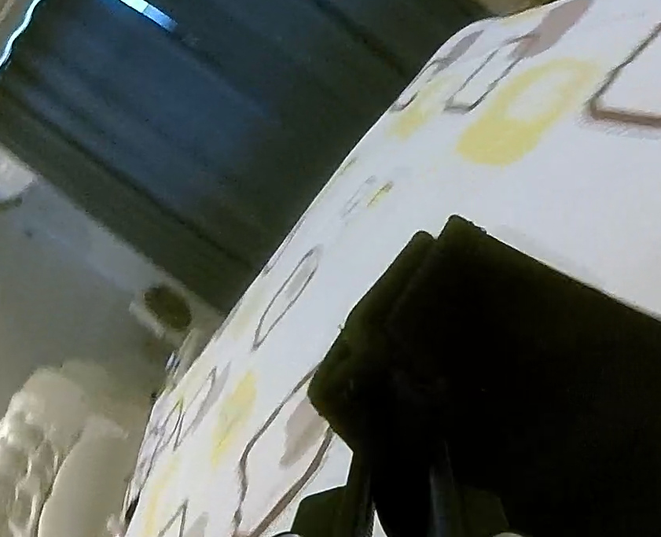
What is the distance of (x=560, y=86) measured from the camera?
56.3cm

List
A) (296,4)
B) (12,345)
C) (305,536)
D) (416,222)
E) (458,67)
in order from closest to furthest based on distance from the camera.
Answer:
(305,536)
(416,222)
(458,67)
(12,345)
(296,4)

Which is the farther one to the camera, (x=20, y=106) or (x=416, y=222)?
(x=20, y=106)

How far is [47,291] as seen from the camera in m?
2.677

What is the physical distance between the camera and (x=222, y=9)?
2744 millimetres

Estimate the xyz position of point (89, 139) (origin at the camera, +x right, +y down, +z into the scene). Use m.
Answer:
(-1.666, -0.916, 2.956)

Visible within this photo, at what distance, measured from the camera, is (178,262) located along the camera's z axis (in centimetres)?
327.4

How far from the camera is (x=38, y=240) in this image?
307.8cm

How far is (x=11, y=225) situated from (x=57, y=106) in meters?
0.907

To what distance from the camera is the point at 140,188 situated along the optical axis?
3.094 meters

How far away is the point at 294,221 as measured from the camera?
126.75 inches

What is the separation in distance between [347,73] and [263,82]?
1.732ft

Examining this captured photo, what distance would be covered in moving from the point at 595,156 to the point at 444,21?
2.916 m

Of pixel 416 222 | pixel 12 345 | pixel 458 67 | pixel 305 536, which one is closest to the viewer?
pixel 305 536

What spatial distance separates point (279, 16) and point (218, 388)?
2488mm

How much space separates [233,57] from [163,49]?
485 millimetres

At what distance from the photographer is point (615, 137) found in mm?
388

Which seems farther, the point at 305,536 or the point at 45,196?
the point at 45,196

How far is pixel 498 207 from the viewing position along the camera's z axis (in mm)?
506

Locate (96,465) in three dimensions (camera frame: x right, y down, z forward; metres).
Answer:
(-0.870, 0.665, 1.492)

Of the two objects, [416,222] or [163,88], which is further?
[163,88]

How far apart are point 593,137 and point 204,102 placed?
9.520 ft

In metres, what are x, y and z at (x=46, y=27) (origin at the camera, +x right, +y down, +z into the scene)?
(-2.037, -1.731, 2.662)
